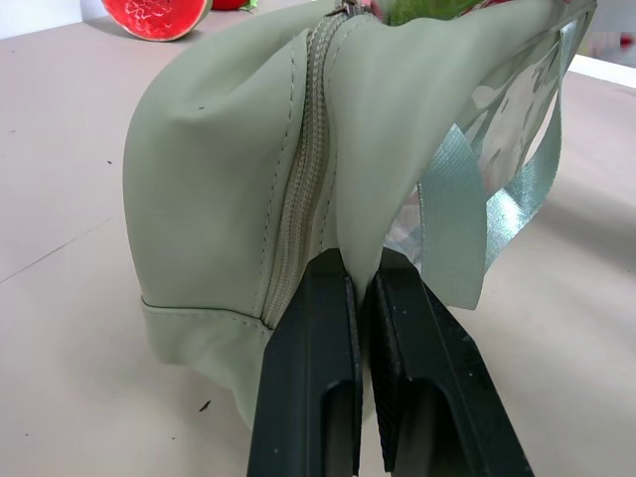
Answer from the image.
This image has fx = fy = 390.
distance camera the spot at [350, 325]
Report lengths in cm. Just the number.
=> 6.6
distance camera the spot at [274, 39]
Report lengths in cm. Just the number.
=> 10.1
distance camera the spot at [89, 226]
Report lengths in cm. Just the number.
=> 25.6
